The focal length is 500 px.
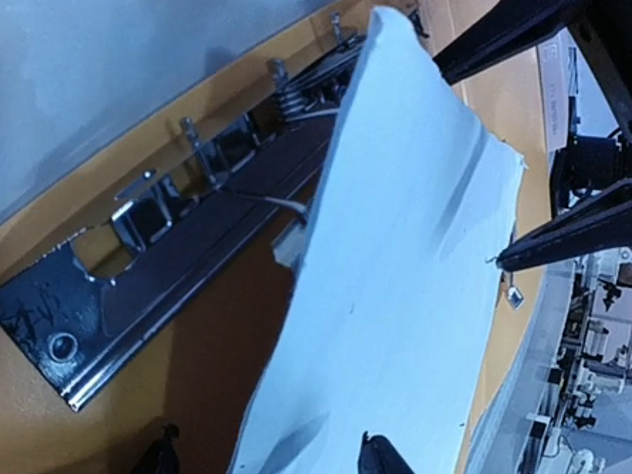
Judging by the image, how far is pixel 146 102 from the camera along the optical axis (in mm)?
82

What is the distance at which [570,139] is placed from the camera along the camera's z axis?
0.52m

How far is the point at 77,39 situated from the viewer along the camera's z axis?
0.07 metres

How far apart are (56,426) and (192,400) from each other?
3.1 cm

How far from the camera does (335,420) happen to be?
0.12 m

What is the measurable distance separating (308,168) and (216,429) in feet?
0.20

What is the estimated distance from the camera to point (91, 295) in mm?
75

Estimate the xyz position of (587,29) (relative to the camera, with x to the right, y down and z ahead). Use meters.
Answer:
(0.098, -0.071, 0.150)

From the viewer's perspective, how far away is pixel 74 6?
0.07m

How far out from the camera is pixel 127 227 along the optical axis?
3.13 inches

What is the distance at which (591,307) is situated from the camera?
3566mm

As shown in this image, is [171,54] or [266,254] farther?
[266,254]

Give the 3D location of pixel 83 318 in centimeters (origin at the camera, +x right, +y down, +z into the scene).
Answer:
(-3.7, 1.4, 7.4)

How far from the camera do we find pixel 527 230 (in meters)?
0.37

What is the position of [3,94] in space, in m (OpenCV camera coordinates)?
(-0.044, -0.020, 0.060)

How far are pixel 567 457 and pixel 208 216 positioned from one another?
3.802 ft

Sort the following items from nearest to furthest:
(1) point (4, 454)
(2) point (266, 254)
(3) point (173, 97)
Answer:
(1) point (4, 454)
(3) point (173, 97)
(2) point (266, 254)

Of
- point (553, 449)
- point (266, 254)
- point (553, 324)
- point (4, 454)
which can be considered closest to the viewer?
point (4, 454)

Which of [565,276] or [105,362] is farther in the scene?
[565,276]

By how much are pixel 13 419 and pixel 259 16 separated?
0.303 feet

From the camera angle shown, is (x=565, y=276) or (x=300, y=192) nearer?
(x=300, y=192)

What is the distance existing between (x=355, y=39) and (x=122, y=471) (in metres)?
0.11

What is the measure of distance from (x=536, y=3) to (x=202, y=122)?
0.09 meters
